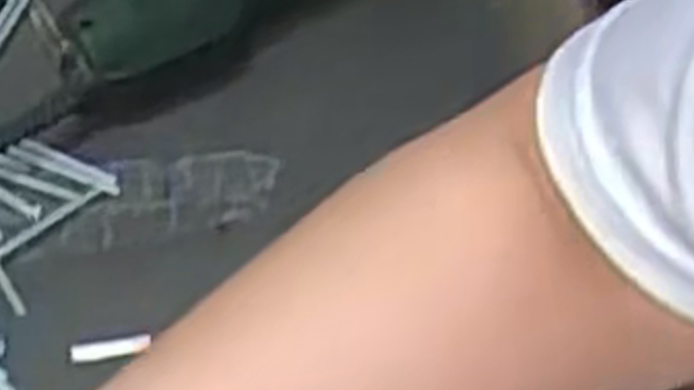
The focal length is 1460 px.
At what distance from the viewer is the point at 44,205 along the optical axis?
53.6 cm

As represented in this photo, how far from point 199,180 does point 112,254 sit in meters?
0.047

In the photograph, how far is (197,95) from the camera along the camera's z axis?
0.573 m

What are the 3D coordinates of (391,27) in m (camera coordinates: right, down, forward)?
(0.019, -0.071, 0.618)

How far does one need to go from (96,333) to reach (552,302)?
0.597 feet

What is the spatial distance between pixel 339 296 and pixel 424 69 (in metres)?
0.281

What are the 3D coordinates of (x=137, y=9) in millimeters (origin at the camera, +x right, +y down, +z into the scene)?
(-81, -72, 557)

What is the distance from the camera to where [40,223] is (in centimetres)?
53.2

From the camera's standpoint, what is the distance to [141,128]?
565mm

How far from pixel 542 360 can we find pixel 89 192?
22.1 centimetres

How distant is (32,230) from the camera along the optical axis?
0.528 meters

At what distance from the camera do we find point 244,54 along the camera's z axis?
22.79 inches

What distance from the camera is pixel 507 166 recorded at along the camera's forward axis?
15.05 inches

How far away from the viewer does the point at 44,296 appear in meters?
0.506

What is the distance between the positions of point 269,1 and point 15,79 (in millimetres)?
111

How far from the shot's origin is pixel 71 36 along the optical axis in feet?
1.815

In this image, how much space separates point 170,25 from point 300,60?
0.205ft

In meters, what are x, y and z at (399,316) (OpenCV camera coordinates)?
(0.013, 0.030, 0.361)
